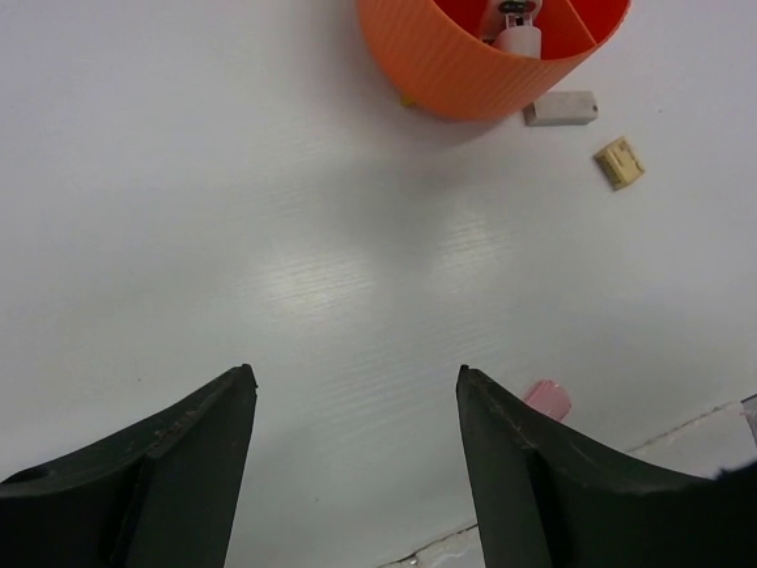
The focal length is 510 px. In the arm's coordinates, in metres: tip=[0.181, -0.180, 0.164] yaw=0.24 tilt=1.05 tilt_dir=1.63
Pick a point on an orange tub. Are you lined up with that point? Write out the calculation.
Orange tub: at (422, 42)
Going straight down, the gripper lands at: (283, 386)
Offset right in the image ≈ 0.060 m
Offset up in the image ≈ 0.181 m
Image right, in the arm's axes = (cos(yaw), sin(yaw)) = (cos(0.24), sin(0.24)) = (0.971, 0.238)
Image up, in the arm's axes = (-sin(yaw), cos(yaw)) = (-0.238, 0.971)
Move = offset right · image right + offset up · image up = 0.060 · (0.971, 0.238) + 0.181 · (-0.238, 0.971) = (0.015, 0.190) m
New position = tip + move = (0.181, -0.180) + (0.015, 0.190) = (0.196, 0.010) m
Length of the move = √(0.015² + 0.190²) = 0.191 m
Lined up (within 0.02 m)? 0.191 ≥ 0.02, so no
